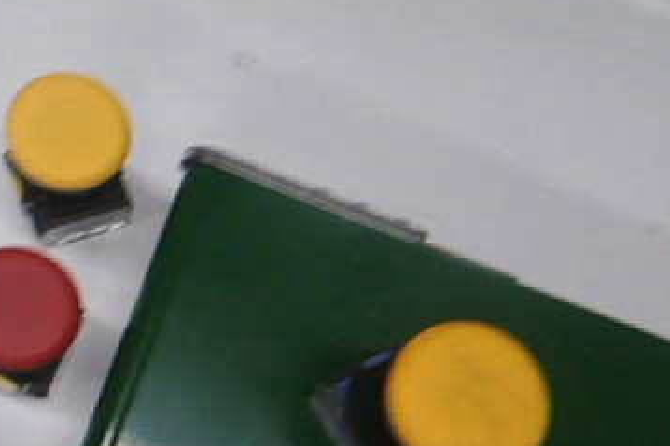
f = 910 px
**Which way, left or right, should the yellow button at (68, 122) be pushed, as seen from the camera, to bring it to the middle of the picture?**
right

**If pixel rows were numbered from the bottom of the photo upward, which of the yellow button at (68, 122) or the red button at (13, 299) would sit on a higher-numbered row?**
the yellow button

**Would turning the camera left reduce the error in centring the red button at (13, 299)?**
yes

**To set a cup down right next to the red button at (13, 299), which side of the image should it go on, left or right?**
left

